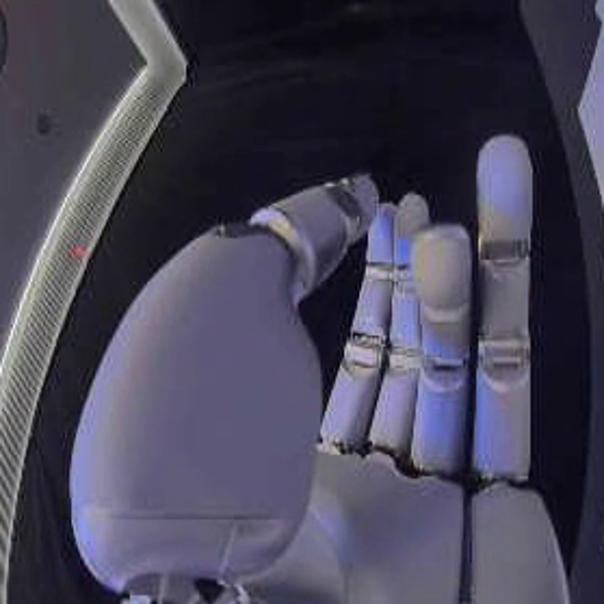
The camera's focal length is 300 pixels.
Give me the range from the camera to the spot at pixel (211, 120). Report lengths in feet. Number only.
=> 4
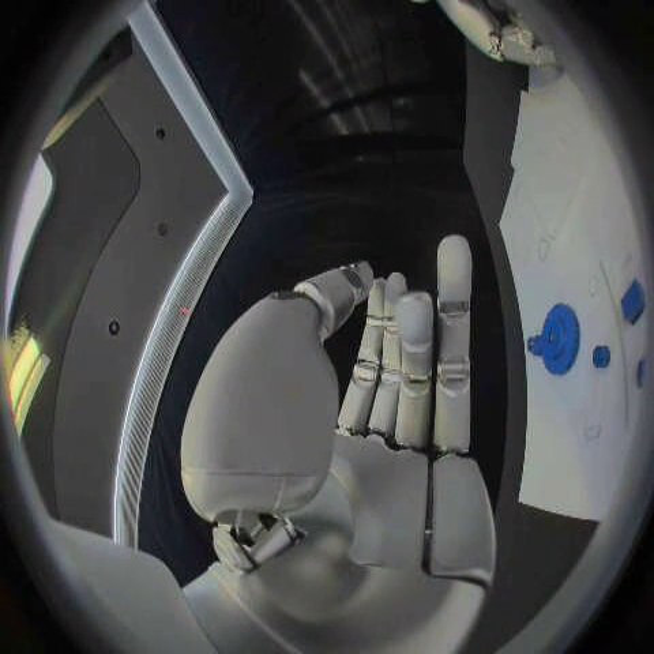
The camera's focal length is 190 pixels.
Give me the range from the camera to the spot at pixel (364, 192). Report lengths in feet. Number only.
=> 3
